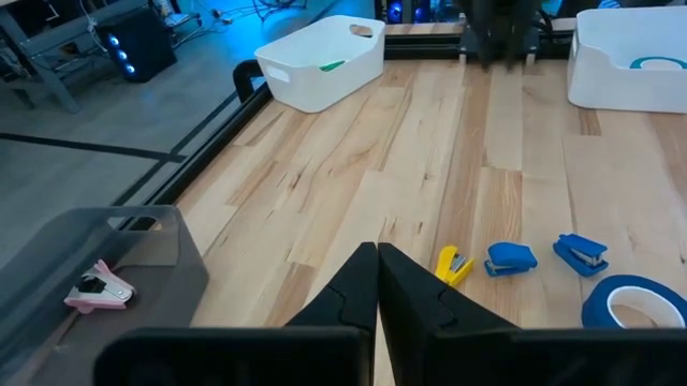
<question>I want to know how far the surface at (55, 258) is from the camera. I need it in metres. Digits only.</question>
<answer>0.314</answer>
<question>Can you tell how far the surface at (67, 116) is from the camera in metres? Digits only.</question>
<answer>2.776</answer>
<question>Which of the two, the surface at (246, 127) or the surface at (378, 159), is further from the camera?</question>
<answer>surface at (246, 127)</answer>
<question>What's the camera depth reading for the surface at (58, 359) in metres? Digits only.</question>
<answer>0.301</answer>
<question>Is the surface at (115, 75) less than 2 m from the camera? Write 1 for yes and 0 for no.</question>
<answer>0</answer>
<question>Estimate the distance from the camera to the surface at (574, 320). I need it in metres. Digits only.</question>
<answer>0.265</answer>
